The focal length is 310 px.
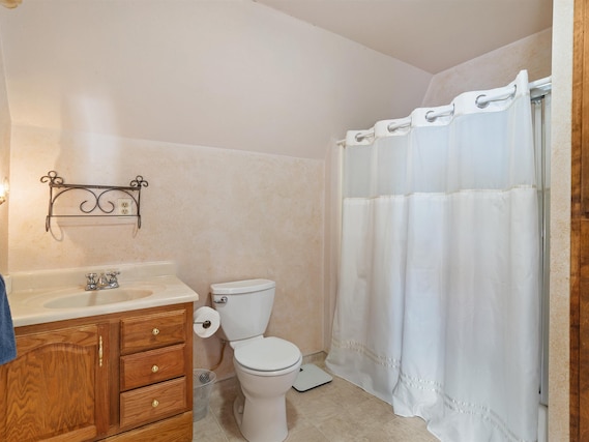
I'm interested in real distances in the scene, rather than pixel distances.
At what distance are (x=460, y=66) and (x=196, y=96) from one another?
6.59 feet

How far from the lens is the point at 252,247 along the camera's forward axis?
2.35 metres

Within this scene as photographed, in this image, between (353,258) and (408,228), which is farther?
(353,258)

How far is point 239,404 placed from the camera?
2.03 metres

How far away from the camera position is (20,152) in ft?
5.59

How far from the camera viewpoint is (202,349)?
217 cm

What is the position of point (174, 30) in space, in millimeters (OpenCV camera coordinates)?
(-631, -1006, 1682)

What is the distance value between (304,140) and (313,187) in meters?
0.40

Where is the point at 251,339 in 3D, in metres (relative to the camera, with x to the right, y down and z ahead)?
(-0.29, 0.79, 2.11)

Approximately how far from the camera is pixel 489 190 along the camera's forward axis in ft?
5.08

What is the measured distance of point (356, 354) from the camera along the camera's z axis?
90.3 inches

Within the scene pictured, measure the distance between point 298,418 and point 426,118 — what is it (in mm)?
1965

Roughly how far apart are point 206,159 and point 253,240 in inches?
26.1

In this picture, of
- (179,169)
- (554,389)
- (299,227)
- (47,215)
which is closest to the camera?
(554,389)

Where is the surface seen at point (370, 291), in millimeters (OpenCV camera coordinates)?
(552, 511, 2244)

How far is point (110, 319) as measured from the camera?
1.46 meters

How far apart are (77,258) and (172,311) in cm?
72

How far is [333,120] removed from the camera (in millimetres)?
2439

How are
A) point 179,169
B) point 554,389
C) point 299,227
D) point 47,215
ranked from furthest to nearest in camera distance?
point 299,227 > point 179,169 > point 47,215 > point 554,389

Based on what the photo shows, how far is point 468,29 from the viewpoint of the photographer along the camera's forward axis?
1.96 metres

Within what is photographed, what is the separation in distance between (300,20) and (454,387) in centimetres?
229

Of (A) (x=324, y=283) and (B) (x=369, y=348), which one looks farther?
(A) (x=324, y=283)

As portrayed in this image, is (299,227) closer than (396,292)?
No
